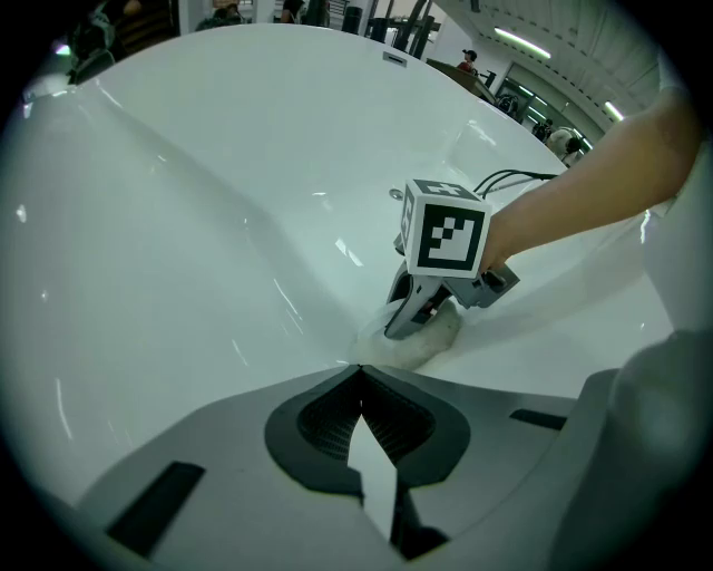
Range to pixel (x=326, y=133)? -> Depth: 0.354 metres.
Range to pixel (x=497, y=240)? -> Depth: 0.144 metres.
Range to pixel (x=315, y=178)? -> Depth: 0.436 metres.
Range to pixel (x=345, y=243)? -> Depth: 0.418 metres.
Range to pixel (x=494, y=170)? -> Depth: 0.658 metres.
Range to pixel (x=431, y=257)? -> Depth: 0.133 metres.
